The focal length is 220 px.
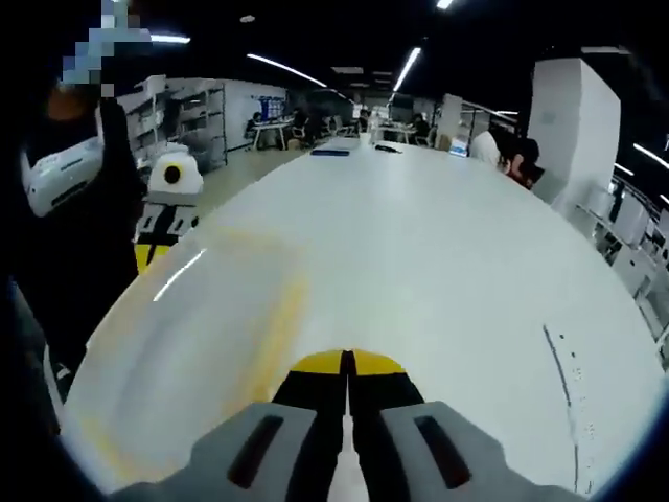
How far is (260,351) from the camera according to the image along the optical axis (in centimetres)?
17.5

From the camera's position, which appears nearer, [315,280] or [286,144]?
[315,280]

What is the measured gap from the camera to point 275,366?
16.5cm

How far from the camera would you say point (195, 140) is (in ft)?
10.093

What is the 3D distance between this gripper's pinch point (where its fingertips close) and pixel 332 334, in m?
0.077

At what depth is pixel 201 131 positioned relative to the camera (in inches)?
122.15

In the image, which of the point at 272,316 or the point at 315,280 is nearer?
the point at 272,316

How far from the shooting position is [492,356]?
0.566 ft

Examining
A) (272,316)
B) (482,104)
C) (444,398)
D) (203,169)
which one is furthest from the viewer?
(482,104)

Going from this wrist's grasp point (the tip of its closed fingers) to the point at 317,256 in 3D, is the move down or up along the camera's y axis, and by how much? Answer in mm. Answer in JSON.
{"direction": "up", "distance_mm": 52}

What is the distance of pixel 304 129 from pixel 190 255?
568.5 cm

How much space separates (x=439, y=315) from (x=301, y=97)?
23.902ft

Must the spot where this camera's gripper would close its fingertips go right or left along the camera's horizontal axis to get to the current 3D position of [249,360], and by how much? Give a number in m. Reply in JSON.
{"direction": "left", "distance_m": 0.098}

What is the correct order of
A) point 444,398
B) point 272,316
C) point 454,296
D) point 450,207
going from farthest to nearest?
point 450,207
point 454,296
point 272,316
point 444,398

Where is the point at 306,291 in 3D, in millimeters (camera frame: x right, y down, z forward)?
(-44, 41, 242)

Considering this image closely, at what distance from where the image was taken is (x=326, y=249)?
0.311 meters

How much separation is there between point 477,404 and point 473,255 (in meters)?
0.244

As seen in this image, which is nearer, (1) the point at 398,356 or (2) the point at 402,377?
(2) the point at 402,377

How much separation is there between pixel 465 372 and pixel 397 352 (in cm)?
7.0

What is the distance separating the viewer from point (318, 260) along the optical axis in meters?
0.288

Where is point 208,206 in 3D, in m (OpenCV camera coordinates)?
(-1.643, -0.569, 2.213)

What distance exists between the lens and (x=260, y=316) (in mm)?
208

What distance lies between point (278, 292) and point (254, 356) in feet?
0.273

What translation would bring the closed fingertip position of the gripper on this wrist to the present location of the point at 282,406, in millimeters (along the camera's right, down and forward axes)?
(-32, -7, -72)

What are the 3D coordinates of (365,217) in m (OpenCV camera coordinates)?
(0.035, -0.069, 0.403)

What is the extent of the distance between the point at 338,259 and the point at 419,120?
550.9 centimetres

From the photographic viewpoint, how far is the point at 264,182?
56.0cm
